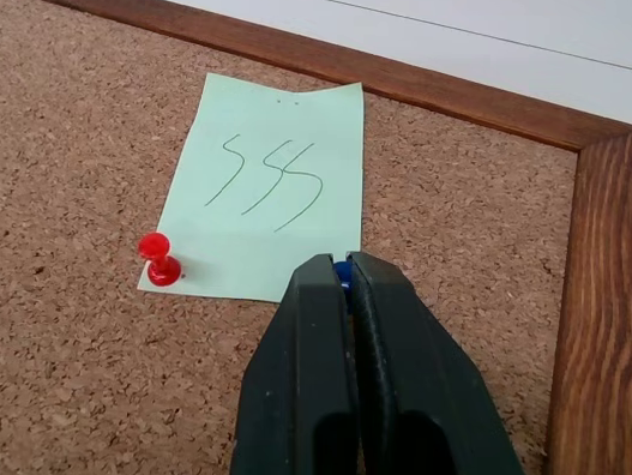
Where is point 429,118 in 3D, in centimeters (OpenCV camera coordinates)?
(3.5, -3.7, 14.8)

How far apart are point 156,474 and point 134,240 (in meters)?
0.053

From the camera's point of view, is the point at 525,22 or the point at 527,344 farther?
the point at 525,22

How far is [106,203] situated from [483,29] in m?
0.177

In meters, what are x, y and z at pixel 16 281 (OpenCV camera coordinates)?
(-0.068, 0.010, 0.104)

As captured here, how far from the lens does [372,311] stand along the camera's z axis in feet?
0.252

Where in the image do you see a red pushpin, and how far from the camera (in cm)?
[160, 262], 10.1 cm

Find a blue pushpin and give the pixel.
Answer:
[342,271]

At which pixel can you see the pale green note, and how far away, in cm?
(269,203), 12.2 cm

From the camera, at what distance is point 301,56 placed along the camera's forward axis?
0.524ft

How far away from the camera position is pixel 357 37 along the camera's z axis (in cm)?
19.9

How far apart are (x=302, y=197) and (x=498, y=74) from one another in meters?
0.113

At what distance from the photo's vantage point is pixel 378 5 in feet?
0.710

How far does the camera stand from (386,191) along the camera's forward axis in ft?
0.420

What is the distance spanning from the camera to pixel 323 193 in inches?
4.92

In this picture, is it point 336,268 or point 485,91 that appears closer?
point 336,268

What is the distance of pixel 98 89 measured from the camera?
14.5 centimetres

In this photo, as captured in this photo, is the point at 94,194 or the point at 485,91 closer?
the point at 94,194

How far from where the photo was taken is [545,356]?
10.3 cm
